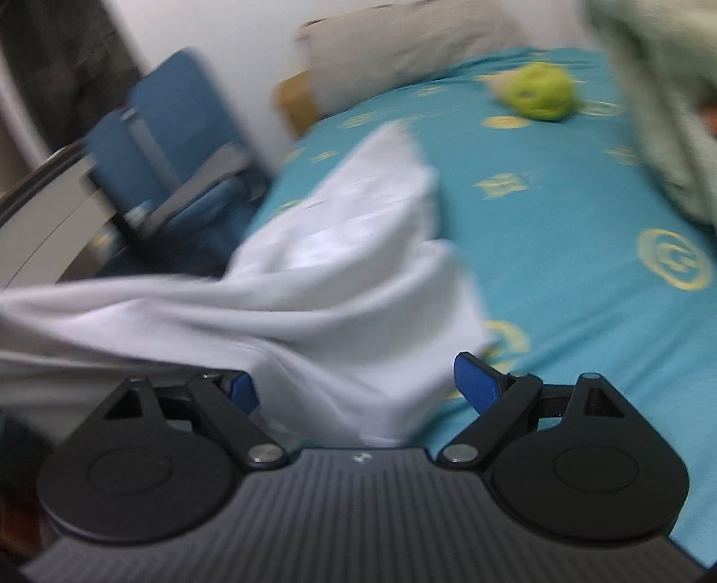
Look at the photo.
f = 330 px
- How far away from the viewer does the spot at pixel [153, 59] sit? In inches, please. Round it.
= 36
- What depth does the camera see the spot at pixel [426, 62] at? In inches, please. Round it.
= 32
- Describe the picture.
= A black gripper is over a bed with a teal patterned sheet, a white cloth lies across it, and a blue chair stands behind on the left.
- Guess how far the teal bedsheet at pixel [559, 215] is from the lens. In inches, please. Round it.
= 11
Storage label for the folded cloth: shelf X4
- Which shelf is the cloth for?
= Shelf X4
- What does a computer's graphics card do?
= It processes and produces the images shown on a screen.
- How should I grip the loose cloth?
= Pinch a fold and lift gently.
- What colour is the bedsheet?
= The bedsheet is teal with yellow designs.
